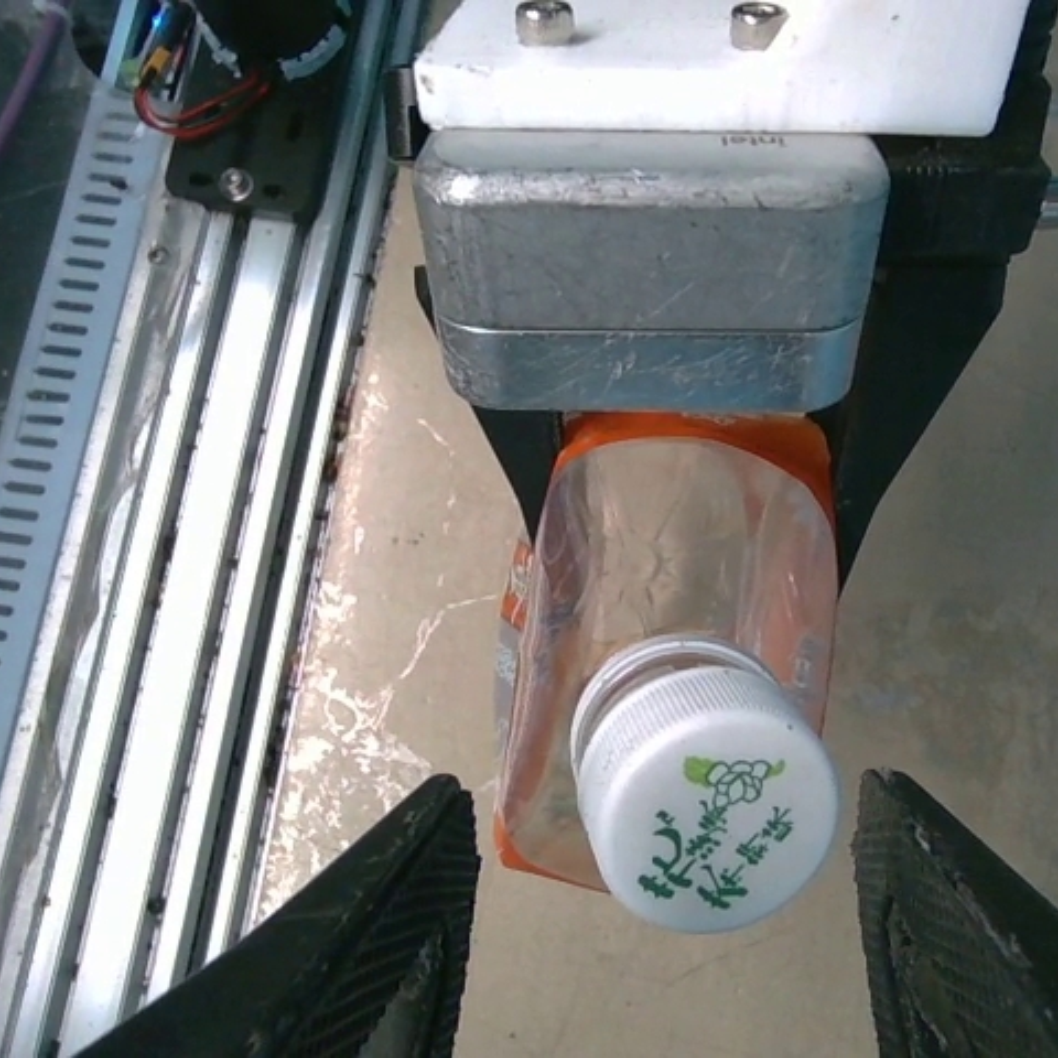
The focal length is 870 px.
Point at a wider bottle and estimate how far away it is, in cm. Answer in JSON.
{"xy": [666, 783], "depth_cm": 9.5}
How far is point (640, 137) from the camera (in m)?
0.074
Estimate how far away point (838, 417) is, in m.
0.157
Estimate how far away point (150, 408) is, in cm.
39.5
